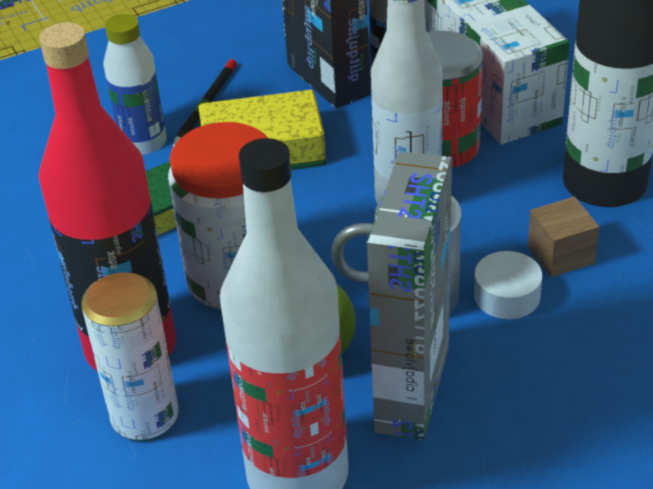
Quick one: the box at <410, 292> nearer the lens than the bottle at <133, 84>?
Yes
Quick one: the pen at <206, 99> nearer the lens than pixel <432, 53>?
No
Quick one: pixel <273, 0> nearer the lens than the block at <562, 236>?
No
Quick one: pixel <491, 108> nearer the lens than pixel <408, 41>?
No
Quick one: pixel <636, 13> nearer the lens than pixel <61, 100>?
No
distance from camera to pixel <584, 226>, in centimeters?
Estimated at 110.0 centimetres.
Quick check: how far is the pen at <206, 99> from the box at <410, 292>, in centimeters?
Looks like 48.9 centimetres.
